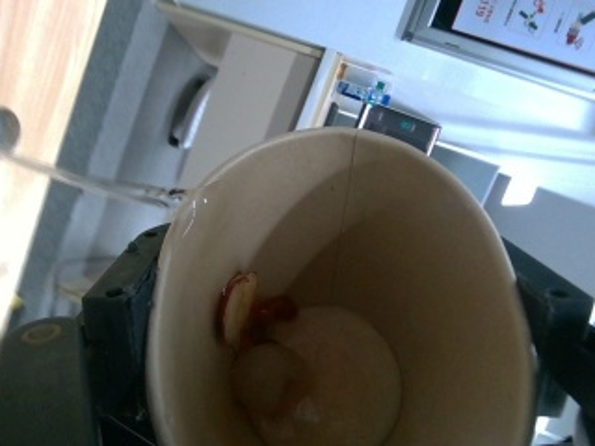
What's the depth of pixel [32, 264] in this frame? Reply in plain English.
The camera is separated from pixel [32, 264] by 1.34 m.

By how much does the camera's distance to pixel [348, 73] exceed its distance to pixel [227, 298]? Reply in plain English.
Relative to pixel [227, 298], pixel [348, 73] is further back by 1.42 m.

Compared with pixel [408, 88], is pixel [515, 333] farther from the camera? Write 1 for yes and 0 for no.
0

